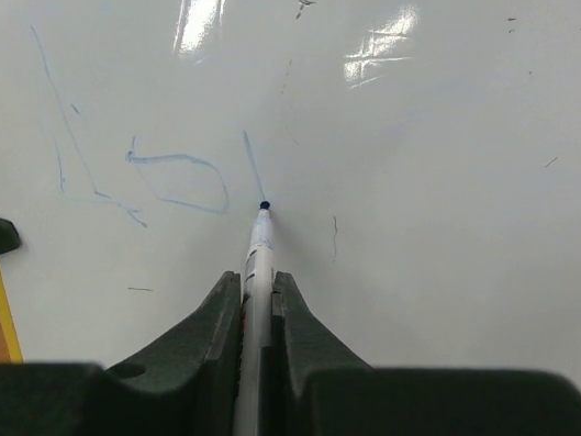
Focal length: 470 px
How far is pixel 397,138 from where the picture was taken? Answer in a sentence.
Along the camera's viewing axis, pixel 397,138 is 18.4 centimeters out.
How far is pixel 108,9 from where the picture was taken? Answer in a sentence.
Along the camera's viewing axis, pixel 108,9 is 16.1 centimeters out.
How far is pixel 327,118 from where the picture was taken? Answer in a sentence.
Along the camera's viewing axis, pixel 327,118 is 18.1 centimeters out.
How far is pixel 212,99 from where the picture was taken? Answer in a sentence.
Along the camera's viewing axis, pixel 212,99 is 17.6 centimeters out.
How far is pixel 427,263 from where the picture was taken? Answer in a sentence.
Along the camera's viewing axis, pixel 427,263 is 20.9 centimeters out.
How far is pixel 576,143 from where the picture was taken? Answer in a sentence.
Along the camera's viewing axis, pixel 576,143 is 18.6 centimeters out.
